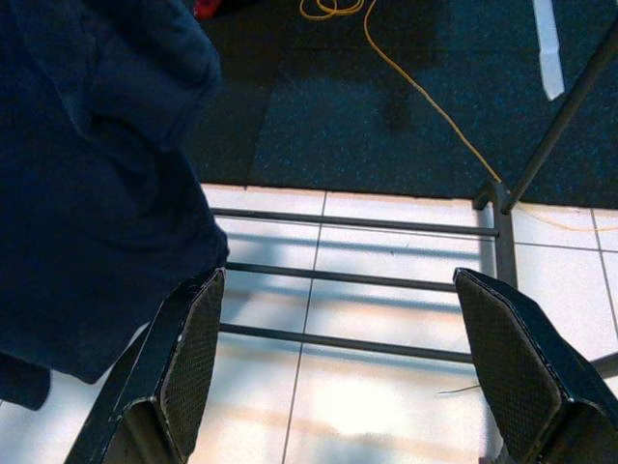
Prompt: Estimate the distance between the camera and the spot at [428, 345].
Response: 686 mm.

Prompt: From the spot at [600, 391], how far is the spot at [428, 345]?
Response: 665 mm.

Prompt: What's the range from the camera to the spot at [600, 391]?
Response: 66 mm.

Prompt: Taking 400 mm as the threshold, is the spot at [413, 203] beyond it from the camera? Reply YES or NO.
Response: YES.

Prompt: Can you tell me whether the spot at [279, 409] or the spot at [238, 213] is closer to the camera?
Response: The spot at [279, 409].

Prompt: Compute the depth of the spot at [604, 192] in camera coordinates.
Response: 782 mm.

